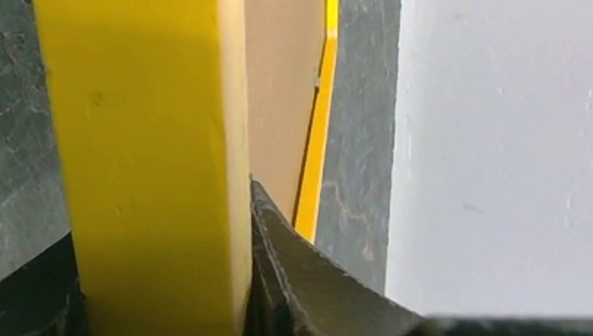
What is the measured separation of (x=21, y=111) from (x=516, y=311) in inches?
24.62

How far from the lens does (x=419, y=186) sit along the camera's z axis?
75.4 centimetres

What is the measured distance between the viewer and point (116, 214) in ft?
0.250

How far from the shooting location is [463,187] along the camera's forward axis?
72.8 cm

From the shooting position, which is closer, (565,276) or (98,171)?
(98,171)

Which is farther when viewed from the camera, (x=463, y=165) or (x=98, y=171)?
(x=463, y=165)

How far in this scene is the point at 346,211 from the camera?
64.5cm

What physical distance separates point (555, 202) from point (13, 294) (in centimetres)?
67.4

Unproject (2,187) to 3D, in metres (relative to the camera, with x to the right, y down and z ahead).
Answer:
(-0.138, 0.010, 0.279)

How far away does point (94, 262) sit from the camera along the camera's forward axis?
0.079 metres

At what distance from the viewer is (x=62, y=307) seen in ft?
0.245

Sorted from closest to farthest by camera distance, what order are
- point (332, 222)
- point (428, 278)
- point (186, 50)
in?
point (186, 50), point (332, 222), point (428, 278)

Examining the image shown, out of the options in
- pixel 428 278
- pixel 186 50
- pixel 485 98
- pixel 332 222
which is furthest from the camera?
pixel 428 278

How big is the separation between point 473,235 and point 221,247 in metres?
0.697

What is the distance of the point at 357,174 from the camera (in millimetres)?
648

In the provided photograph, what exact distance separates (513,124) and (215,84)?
2.118 ft

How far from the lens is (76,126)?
2.79 inches

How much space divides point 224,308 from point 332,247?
0.556 m

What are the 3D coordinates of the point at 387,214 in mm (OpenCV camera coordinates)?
(100, 51, 754)

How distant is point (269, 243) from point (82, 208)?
36mm

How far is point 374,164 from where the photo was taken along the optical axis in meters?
0.684

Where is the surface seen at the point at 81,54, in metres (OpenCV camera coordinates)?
(-0.024, -0.013, 0.067)

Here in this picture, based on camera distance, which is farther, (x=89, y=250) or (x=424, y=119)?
(x=424, y=119)
